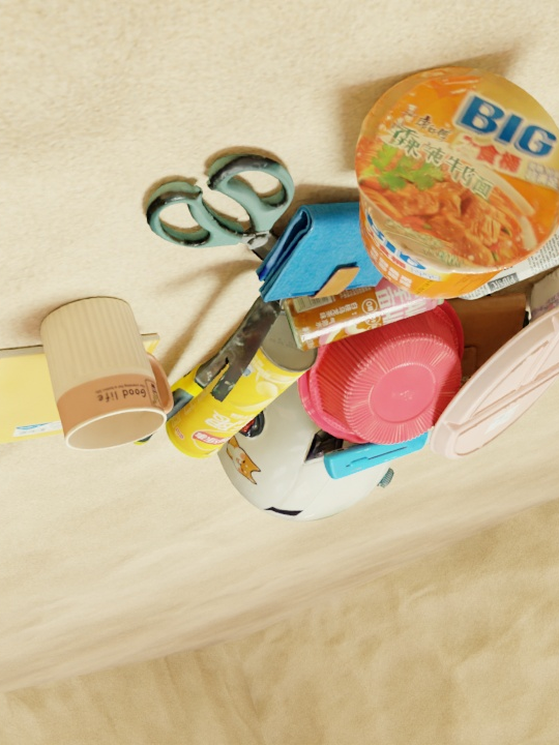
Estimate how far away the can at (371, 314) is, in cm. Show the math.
Edges: (296, 343), (443, 300)
True size across the view ~ 14.7 cm
Size in the image = sqrt((443 - 296)**2 + (343 - 300)**2) = 153 px
Focal length ~ 950 px
Distance = focal length * true size / size in the image = 950 * 14.7 / 153 = 91.3 cm
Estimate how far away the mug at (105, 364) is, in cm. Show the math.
Edges: (87, 297), (124, 445)
True size across the view ~ 13.0 cm
Size in the image = sqrt((124 - 87)**2 + (445 - 297)**2) = 153 px
Distance = focal length * true size / size in the image = 950 * 13.0 / 153 = 80.7 cm
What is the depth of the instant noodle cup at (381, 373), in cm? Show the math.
Edges: (302, 403), (464, 346)
True size across the view ~ 18.1 cm
Size in the image = sqrt((464 - 302)**2 + (403 - 346)**2) = 172 px
Distance = focal length * true size / size in the image = 950 * 18.1 / 172 = 100.0 cm
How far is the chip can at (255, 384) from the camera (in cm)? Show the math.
Edges: (179, 451), (296, 341)
True size across the view ~ 16.8 cm
Size in the image = sqrt((296 - 179)**2 + (451 - 341)**2) = 161 px
Distance = focal length * true size / size in the image = 950 * 16.8 / 161 = 99.1 cm
